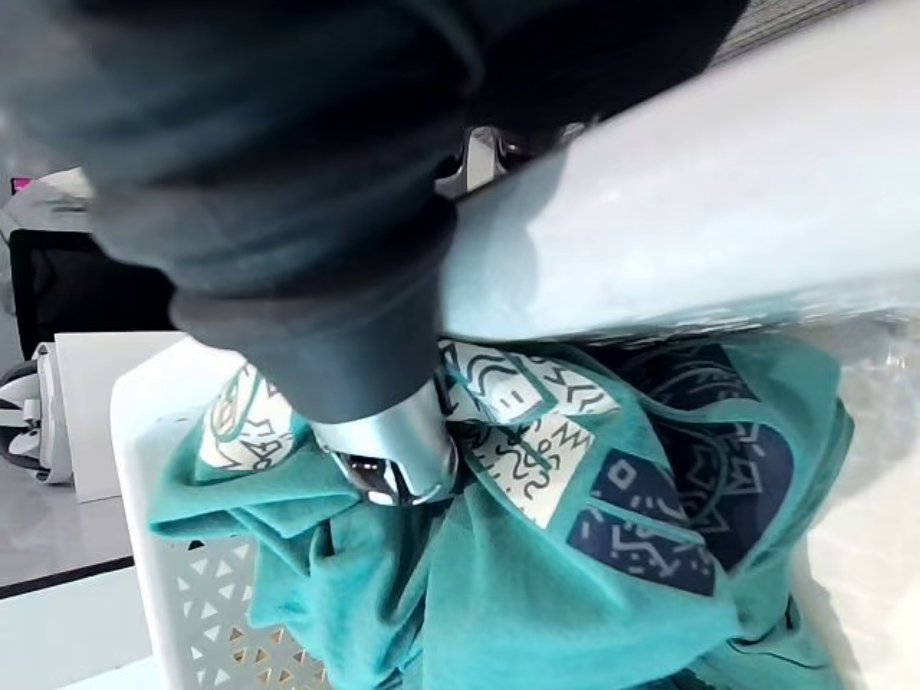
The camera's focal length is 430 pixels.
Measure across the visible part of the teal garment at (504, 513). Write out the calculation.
True span ≈ 17.5 cm
Opposite edges: (153, 513), (814, 513)
Span in pixels = 814 - 153 = 661 px
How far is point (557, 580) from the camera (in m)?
0.084
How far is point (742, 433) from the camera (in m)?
0.102
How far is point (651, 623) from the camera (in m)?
0.079
